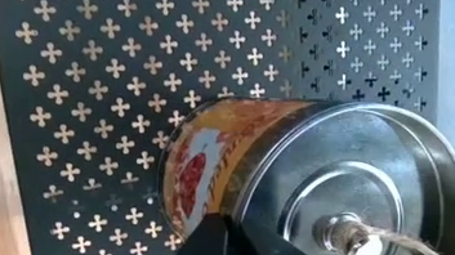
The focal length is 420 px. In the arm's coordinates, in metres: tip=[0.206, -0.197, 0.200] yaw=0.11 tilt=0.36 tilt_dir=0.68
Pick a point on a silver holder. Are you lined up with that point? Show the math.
Silver holder: at (317, 189)
Where the gripper would land: (198, 200)
Gap right in the picture ≈ 0.025 m
Gap up in the picture ≈ 0.008 m
Picture right, in the arm's axes = (cos(yaw), sin(yaw)) = (cos(0.11), sin(0.11)) = (0.994, 0.110)
Picture up, in the arm's axes = (-sin(yaw), cos(yaw)) = (-0.110, 0.994)
Move = gap right · picture right + gap up · picture up = 0.025 · (0.994, 0.110) + 0.008 · (-0.110, 0.994) = (0.024, 0.011) m
Goal = tip + move = (0.206, -0.197) + (0.024, 0.011) = (0.230, -0.186) m
Distance to move = √(0.024² + 0.011²) = 0.026 m
Lined up (within 0.02 m)? 0.026 ≥ 0.02, so no
